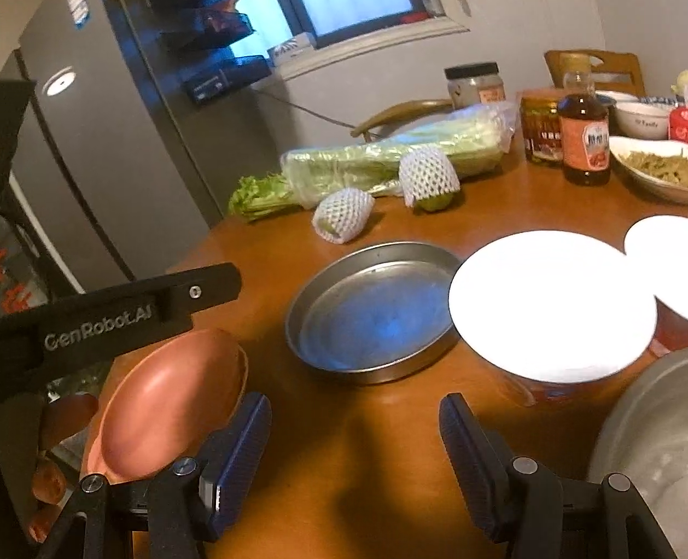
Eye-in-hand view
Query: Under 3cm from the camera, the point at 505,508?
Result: No
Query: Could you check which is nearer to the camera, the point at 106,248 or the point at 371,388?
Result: The point at 371,388
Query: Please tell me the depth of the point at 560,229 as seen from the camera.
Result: 25.8cm
